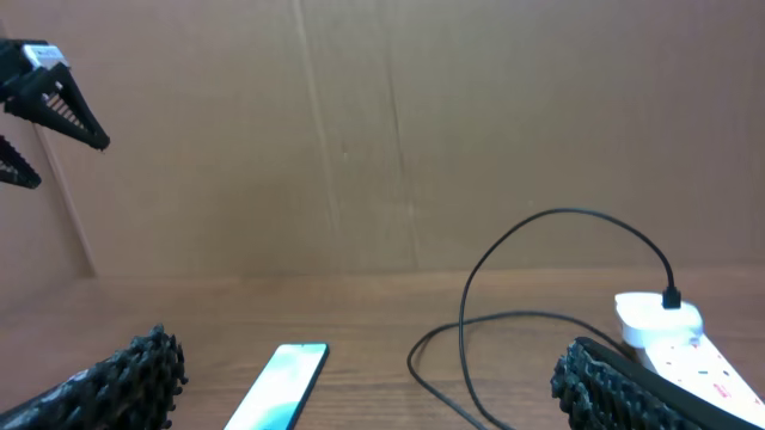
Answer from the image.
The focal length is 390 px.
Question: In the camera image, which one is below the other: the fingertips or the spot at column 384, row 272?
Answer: the fingertips

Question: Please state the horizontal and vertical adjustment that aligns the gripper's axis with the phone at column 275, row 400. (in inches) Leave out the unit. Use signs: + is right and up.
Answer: (-4.6, -11.7)

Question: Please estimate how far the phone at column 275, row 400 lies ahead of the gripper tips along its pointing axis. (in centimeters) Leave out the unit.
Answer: 23.2

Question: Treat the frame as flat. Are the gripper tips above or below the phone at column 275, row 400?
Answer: above

